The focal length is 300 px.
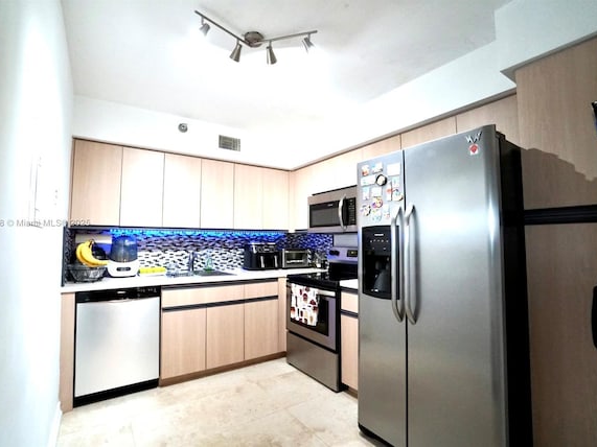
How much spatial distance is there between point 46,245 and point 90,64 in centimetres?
148

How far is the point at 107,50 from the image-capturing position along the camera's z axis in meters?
2.04

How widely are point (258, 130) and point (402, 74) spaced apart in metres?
1.73

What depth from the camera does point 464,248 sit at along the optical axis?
5.10 ft

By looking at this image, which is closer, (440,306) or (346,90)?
(440,306)

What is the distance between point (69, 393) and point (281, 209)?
106 inches

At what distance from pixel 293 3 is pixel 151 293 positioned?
2.43 metres

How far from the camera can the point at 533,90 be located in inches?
64.1

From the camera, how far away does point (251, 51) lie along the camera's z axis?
209 centimetres

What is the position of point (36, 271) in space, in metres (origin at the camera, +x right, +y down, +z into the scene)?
(-1.14, 0.21, 1.27)

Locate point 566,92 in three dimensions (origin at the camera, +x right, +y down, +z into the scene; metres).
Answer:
(1.33, -0.65, 1.52)

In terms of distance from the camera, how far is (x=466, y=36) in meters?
1.94

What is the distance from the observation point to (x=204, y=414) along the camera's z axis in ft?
7.29

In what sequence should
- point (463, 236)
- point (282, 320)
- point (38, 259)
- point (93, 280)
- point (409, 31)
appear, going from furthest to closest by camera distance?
point (282, 320), point (93, 280), point (409, 31), point (463, 236), point (38, 259)

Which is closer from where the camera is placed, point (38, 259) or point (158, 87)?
point (38, 259)

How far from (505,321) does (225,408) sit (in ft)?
6.63

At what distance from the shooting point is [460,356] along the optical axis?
1.53m

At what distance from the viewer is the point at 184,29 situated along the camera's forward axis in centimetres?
185

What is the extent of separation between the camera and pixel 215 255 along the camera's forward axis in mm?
3669

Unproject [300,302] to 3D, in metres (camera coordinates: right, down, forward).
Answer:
(0.02, 0.79, 2.97)

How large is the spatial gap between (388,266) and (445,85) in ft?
4.65

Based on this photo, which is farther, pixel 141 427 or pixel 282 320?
pixel 282 320

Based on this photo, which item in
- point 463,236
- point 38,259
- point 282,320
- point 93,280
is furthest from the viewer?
point 282,320
